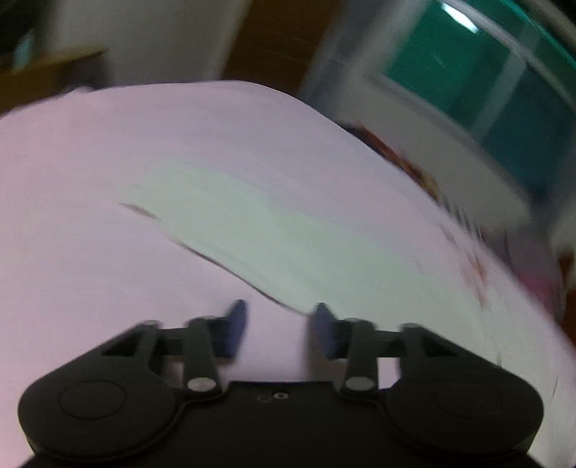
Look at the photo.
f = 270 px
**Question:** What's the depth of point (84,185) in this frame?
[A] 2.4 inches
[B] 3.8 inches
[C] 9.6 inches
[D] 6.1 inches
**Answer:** D

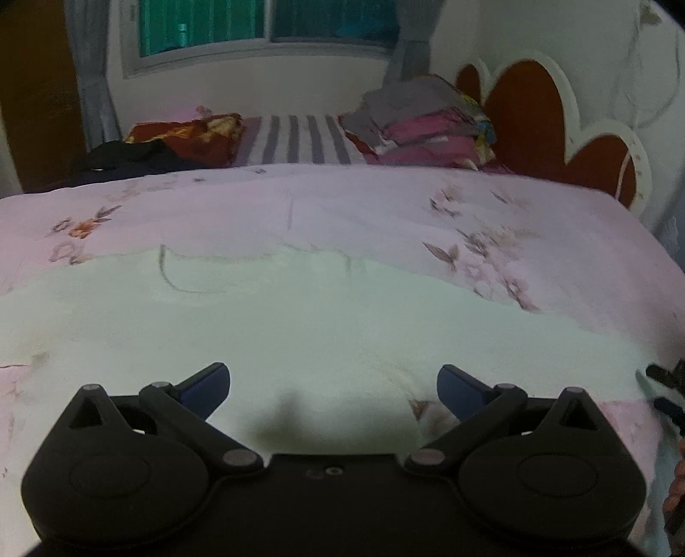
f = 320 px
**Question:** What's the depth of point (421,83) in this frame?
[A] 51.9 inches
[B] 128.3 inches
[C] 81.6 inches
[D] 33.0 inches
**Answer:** A

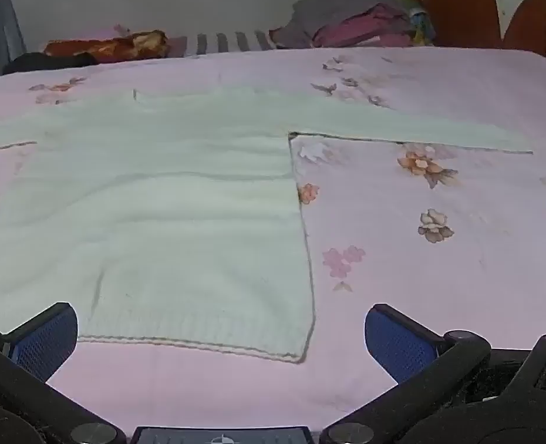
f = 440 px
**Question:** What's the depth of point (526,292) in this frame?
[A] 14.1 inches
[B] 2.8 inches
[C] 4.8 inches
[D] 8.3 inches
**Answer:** A

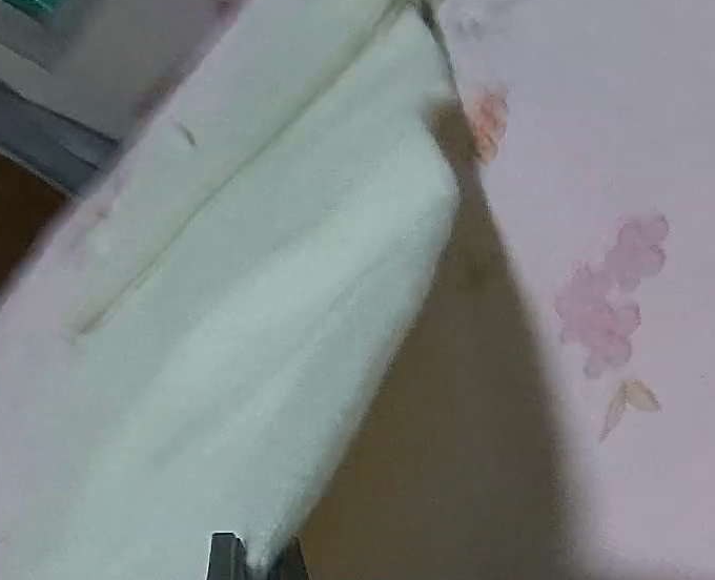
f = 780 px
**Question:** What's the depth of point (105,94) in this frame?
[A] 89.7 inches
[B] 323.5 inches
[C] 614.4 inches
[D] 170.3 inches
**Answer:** A

